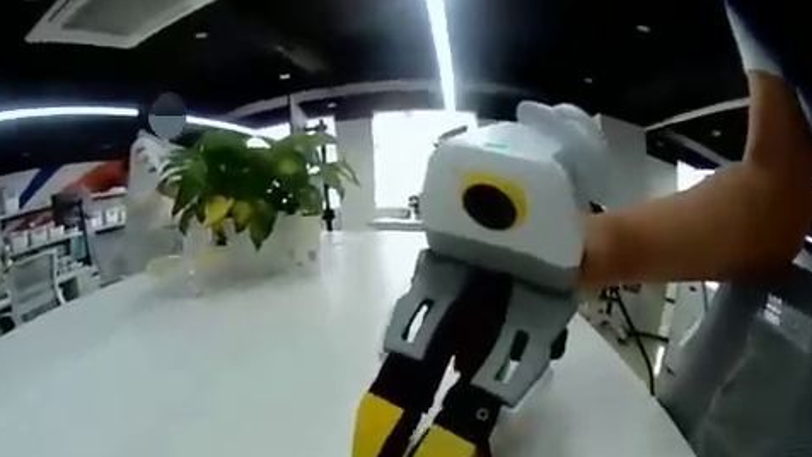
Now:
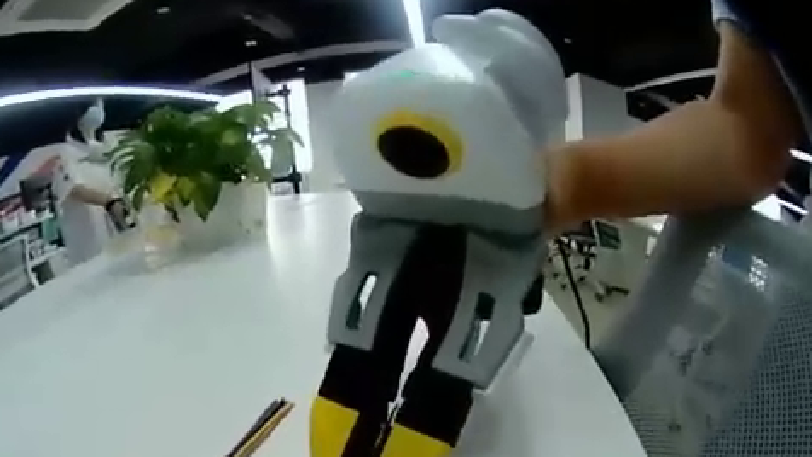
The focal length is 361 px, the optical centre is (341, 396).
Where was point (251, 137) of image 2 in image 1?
[308, 168]
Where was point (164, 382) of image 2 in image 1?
[249, 415]
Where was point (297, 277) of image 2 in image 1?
[366, 314]
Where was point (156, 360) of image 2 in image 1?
[232, 390]
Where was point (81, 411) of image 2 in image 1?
[146, 439]
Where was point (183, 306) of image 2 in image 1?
[248, 334]
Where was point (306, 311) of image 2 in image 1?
hidden
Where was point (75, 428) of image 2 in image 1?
out of view
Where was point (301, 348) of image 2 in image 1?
hidden
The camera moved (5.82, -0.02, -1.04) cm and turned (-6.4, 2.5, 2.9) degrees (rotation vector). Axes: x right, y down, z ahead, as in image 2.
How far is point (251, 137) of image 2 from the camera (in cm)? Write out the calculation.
Same point in image 1: (308, 168)
Lens distortion: too large to triangulate
Estimated depth ≈ 52.5 cm
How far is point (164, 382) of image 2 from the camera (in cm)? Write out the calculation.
Same point in image 1: (249, 415)
Lens distortion: too large to triangulate
Estimated depth ≈ 24.1 cm
